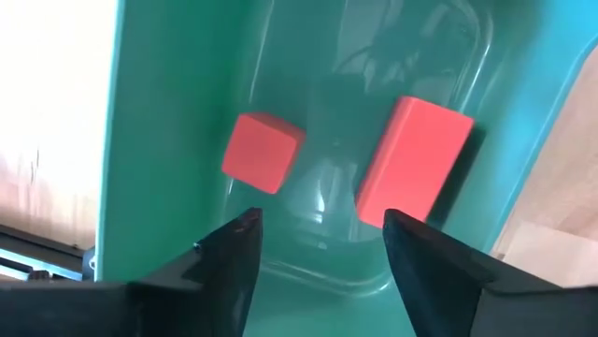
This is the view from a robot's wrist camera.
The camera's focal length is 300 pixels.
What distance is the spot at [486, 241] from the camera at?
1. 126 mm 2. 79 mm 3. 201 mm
1
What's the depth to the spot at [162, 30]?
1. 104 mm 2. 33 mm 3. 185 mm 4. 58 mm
1
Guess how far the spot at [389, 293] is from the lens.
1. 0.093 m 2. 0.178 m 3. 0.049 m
2
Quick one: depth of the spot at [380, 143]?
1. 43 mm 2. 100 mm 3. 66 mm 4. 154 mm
4
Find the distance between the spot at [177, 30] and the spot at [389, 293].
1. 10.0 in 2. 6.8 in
2
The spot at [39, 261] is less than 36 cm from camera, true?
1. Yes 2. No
1
